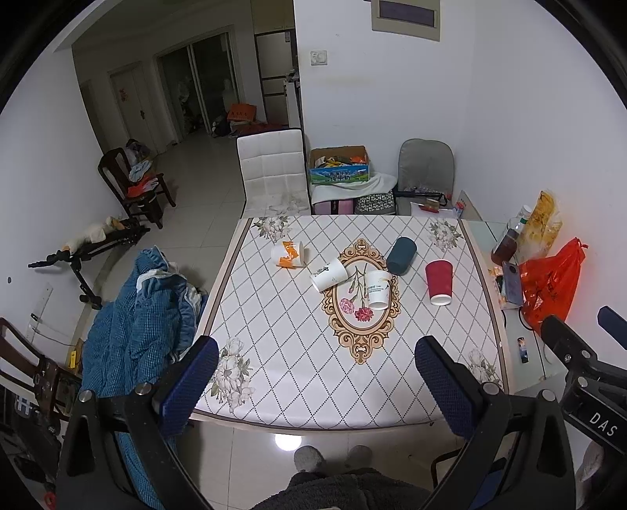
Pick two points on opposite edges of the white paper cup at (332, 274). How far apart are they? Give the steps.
Actual size ≈ 9.6 cm
Edge pixels: (314, 287), (344, 267)
Size in pixels = √((344 − 314)² + (287 − 267)²) = 36 px
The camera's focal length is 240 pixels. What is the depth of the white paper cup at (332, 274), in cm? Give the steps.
Depth = focal length × actual size ÷ size in pixels = 240 × 9.6 ÷ 36 = 64.0 cm
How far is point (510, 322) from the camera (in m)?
0.549
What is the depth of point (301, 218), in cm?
87.5
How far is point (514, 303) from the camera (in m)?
0.522
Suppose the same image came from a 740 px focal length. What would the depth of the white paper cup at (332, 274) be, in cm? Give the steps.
Depth = focal length × actual size ÷ size in pixels = 740 × 9.6 ÷ 36 = 197.3 cm
